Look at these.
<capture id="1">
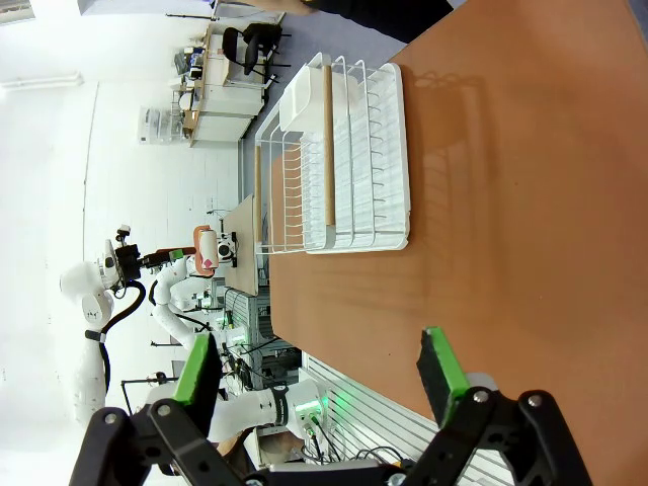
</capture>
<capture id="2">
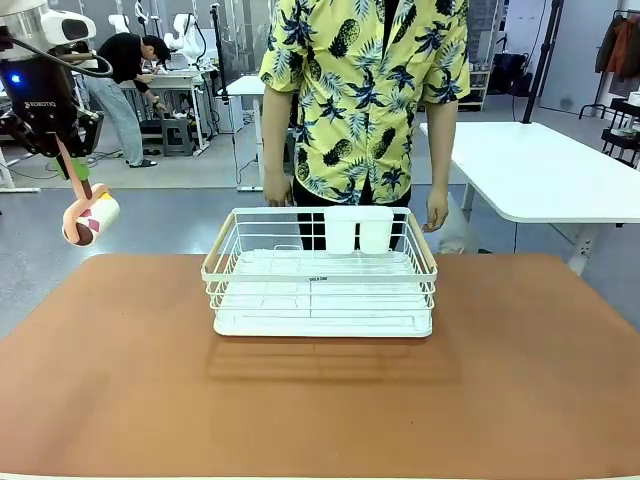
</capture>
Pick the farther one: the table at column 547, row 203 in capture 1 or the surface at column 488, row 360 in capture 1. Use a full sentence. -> Between the table at column 547, row 203 in capture 1 and the surface at column 488, row 360 in capture 1, the object deeper in the scene is the surface at column 488, row 360 in capture 1.
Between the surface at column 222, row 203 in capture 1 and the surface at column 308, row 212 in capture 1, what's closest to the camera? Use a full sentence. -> When the surface at column 222, row 203 in capture 1 and the surface at column 308, row 212 in capture 1 are compared by distance to the camera, the closer is the surface at column 308, row 212 in capture 1.
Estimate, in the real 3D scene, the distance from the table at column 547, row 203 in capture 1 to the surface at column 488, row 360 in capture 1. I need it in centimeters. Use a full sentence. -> The table at column 547, row 203 in capture 1 and the surface at column 488, row 360 in capture 1 sit about 20.3 centimeters from each other.
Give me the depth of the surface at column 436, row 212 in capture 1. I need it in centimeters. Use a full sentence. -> The surface at column 436, row 212 in capture 1 appears at a camera distance of 49.8 centimeters.
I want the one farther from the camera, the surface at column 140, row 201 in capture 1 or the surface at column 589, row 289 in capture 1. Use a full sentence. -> As for the surface at column 140, row 201 in capture 1 and the surface at column 589, row 289 in capture 1, the farther away is the surface at column 140, row 201 in capture 1.
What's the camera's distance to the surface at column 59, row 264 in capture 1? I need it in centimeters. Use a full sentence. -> Measured from the camera, the surface at column 59, row 264 in capture 1 is 321.0 centimeters away.
